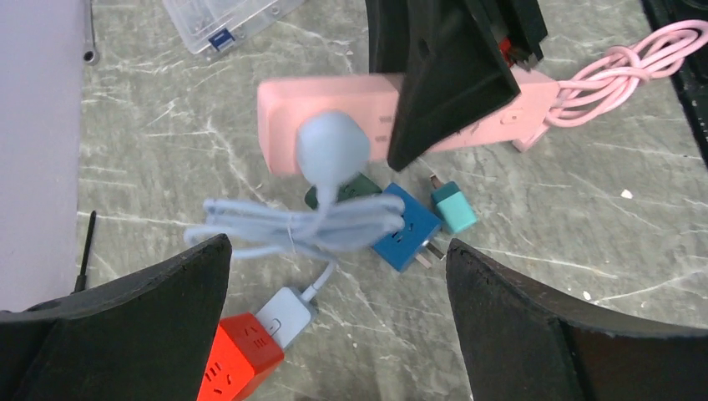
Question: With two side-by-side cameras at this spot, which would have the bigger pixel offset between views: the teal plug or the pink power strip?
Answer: the pink power strip

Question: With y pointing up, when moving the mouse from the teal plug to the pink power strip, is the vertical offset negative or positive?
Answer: positive

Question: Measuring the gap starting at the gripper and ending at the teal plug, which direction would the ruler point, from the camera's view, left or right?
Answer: right

